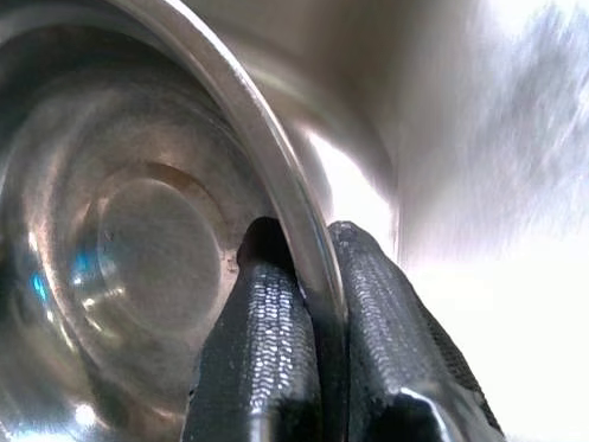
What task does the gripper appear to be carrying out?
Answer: Grasping a bowl by its rim
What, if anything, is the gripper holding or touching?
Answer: The rim of a metal bowl
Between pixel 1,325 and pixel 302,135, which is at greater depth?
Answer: pixel 302,135
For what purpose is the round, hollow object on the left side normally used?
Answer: Holding or mixing food
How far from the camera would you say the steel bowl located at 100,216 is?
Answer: approximately 0.140 metres
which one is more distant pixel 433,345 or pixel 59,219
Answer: pixel 59,219
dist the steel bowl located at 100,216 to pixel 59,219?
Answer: approximately 0.014 metres
